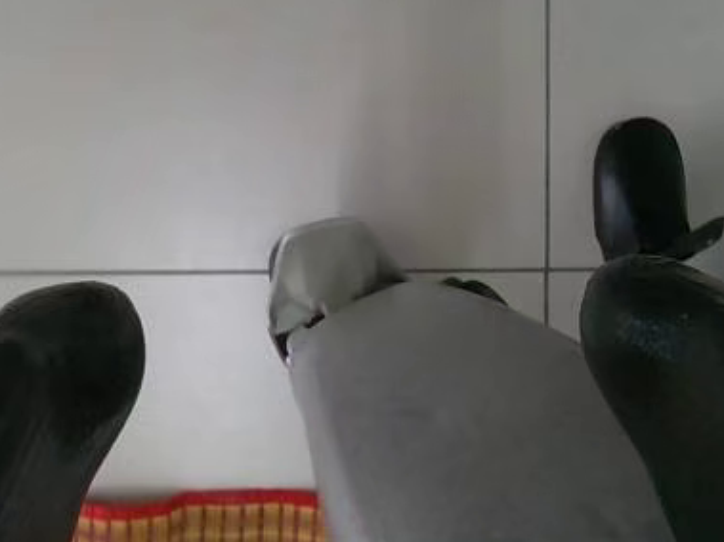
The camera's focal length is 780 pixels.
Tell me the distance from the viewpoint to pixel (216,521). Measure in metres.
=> 0.618 metres.
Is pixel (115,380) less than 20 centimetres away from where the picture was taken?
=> Yes.
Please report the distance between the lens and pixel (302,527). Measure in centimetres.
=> 62.6 centimetres.
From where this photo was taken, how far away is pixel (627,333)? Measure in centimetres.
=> 9.6 centimetres.
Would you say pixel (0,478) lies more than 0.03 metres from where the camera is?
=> Yes.
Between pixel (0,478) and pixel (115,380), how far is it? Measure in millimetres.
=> 30 millimetres.
